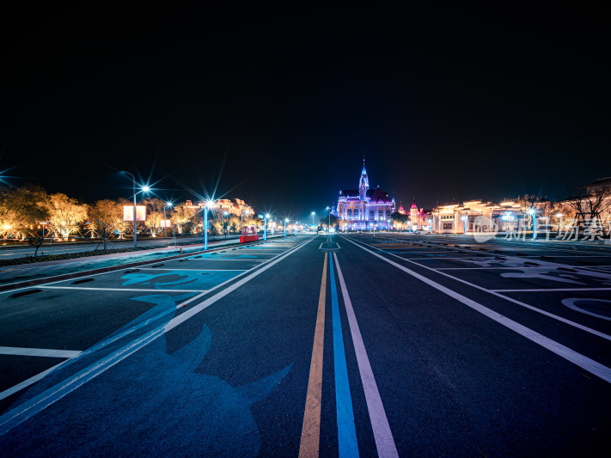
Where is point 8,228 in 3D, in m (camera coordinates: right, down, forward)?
(-41.55, -0.01, 35.95)

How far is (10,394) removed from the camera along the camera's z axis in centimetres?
287

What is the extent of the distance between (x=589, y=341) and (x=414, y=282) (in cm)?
460

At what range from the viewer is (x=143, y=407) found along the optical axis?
2.63 m

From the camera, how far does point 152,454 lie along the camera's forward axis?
2053 millimetres

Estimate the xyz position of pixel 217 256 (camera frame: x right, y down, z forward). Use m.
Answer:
(-6.06, 1.99, 17.00)

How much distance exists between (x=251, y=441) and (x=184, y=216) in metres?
65.0

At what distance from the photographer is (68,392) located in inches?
115

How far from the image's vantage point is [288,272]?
10.4m

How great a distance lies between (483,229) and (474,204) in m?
7.45

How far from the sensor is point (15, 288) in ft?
27.5

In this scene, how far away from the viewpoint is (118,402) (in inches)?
107

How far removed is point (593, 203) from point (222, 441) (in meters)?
67.3

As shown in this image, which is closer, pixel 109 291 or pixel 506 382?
pixel 506 382

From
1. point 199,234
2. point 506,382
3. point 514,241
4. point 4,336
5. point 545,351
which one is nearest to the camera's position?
point 506,382

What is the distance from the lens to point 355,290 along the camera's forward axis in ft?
24.0

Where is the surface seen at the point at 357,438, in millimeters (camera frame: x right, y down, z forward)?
(470, 1878, 2071)

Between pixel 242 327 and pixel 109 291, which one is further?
pixel 109 291

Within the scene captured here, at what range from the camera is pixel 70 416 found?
2.53 meters

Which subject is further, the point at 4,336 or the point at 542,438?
the point at 4,336

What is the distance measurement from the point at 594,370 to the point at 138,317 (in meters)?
7.73

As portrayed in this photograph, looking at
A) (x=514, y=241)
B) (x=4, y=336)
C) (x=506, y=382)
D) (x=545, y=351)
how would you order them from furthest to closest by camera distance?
(x=514, y=241), (x=4, y=336), (x=545, y=351), (x=506, y=382)

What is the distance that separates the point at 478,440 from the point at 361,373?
1306 mm
